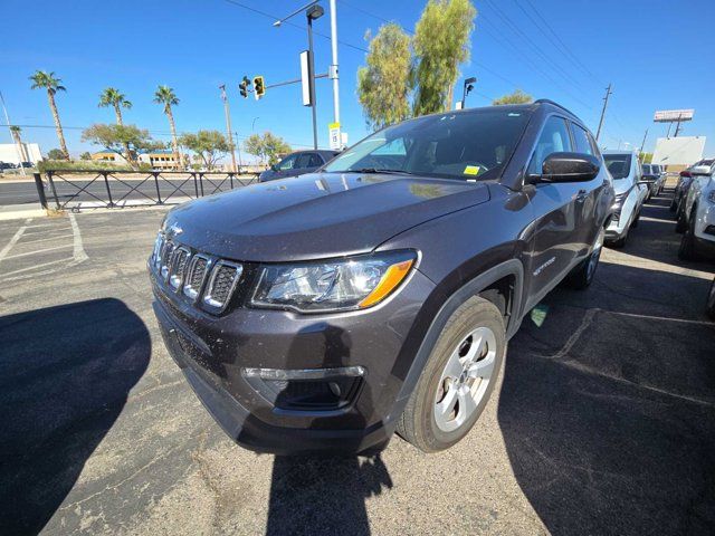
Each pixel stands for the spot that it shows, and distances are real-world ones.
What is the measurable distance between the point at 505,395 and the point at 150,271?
7.80 ft

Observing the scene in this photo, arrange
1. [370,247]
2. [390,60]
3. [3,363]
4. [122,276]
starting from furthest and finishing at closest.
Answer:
[390,60] → [122,276] → [3,363] → [370,247]

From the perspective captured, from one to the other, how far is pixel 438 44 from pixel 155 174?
16658 mm

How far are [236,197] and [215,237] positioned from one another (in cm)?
61

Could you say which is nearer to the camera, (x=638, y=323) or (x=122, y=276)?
(x=638, y=323)

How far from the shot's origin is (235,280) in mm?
1335

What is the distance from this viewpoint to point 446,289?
1.44m

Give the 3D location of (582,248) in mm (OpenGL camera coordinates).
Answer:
(2134, 185, -3334)

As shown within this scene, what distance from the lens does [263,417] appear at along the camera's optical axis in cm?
135

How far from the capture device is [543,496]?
5.34ft

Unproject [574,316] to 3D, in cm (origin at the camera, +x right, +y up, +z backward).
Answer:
(217, -48, -351)

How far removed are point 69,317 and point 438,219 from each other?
12.5 feet

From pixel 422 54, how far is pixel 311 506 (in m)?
23.5

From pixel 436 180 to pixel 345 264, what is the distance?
1.05 meters

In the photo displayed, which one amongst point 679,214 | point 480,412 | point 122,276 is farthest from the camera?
point 679,214

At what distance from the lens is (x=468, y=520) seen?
153cm

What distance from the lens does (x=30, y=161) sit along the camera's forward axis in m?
65.1

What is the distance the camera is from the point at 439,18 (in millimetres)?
19375

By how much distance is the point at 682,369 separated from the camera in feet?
8.61

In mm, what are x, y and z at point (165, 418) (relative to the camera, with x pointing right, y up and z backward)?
(-1170, -918, -2148)

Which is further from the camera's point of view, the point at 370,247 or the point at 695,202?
the point at 695,202

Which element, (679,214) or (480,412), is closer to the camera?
(480,412)

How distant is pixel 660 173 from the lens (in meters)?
16.3
